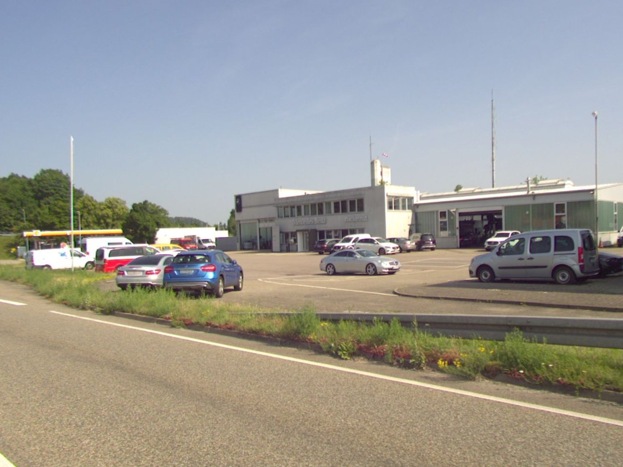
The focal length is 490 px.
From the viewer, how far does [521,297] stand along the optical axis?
42.9 feet

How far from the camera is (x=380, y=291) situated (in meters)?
16.8

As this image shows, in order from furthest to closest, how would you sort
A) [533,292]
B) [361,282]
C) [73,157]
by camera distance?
[73,157]
[361,282]
[533,292]

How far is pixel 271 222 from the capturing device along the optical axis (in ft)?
232

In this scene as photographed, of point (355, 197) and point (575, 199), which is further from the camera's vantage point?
point (355, 197)

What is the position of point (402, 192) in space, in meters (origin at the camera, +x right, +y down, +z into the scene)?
(9.65, -4.18, 51.31)

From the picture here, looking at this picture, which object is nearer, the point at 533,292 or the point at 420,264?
the point at 533,292

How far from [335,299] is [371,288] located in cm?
308

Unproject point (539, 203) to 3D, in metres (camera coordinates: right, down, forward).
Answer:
(20.32, -2.57, 42.74)

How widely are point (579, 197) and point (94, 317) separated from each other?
39.7 m

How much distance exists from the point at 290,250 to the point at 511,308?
48.5 metres

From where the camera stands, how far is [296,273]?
31.1 m

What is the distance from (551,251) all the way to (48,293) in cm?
1821

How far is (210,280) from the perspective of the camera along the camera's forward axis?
50.4 ft

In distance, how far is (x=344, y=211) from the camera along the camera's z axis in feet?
188

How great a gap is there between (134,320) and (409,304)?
704cm

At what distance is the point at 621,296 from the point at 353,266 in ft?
46.4

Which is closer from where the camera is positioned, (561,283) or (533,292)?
(533,292)

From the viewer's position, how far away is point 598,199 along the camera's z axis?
39495 millimetres

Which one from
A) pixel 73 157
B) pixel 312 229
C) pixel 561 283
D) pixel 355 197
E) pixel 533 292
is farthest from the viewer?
pixel 312 229

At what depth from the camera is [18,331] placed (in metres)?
10.4

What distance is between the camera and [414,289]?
16.4m

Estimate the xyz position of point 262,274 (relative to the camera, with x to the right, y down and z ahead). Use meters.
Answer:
(-3.12, 2.54, 31.60)
